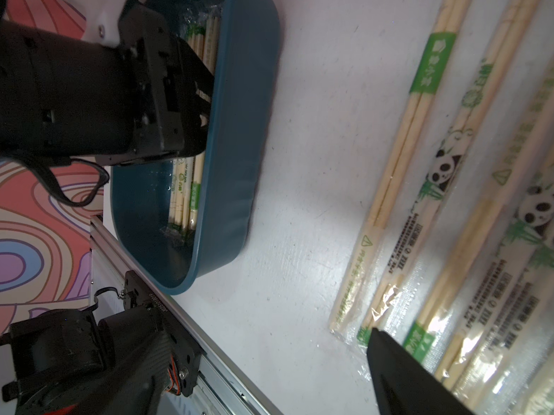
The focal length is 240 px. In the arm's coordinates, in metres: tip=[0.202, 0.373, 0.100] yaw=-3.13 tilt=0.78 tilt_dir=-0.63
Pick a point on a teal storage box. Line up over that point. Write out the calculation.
Teal storage box: at (173, 265)
Where the gripper would land: (354, 286)
Gap right in the picture ≈ -0.157 m
Gap up in the picture ≈ -0.003 m
Picture right, in the arm's axes = (cos(yaw), sin(yaw)) = (cos(-3.13), sin(-3.13)) = (-1.000, -0.012)
Picture up, in the arm's axes = (-sin(yaw), cos(yaw)) = (0.012, -1.000)
Move = gap right × picture right + gap up × picture up = -0.157 × (-1.000, -0.012) + (-0.003) × (0.012, -1.000) = (0.157, 0.005) m
Goal = tip + move = (0.202, 0.373) + (0.157, 0.005) = (0.359, 0.378) m
Distance to move = √(0.157² + 0.005²) = 0.157 m
Lined up already (within 0.02 m)? 0.157 ≥ 0.02, so no
